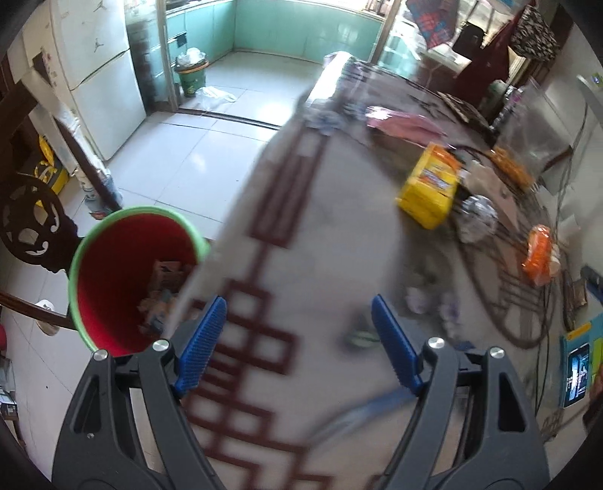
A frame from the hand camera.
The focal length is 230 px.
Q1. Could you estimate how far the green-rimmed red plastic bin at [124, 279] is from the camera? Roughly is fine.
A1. 334 mm

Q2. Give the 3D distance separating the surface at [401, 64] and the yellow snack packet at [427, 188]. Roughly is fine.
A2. 1036 mm

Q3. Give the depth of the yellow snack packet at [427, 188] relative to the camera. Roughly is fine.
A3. 232 mm

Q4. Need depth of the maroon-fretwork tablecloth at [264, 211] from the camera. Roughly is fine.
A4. 230 mm

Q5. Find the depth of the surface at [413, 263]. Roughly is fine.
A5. 231 mm

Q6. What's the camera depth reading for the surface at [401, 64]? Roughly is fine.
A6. 817 mm

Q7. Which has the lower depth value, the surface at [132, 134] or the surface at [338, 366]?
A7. The surface at [338, 366]

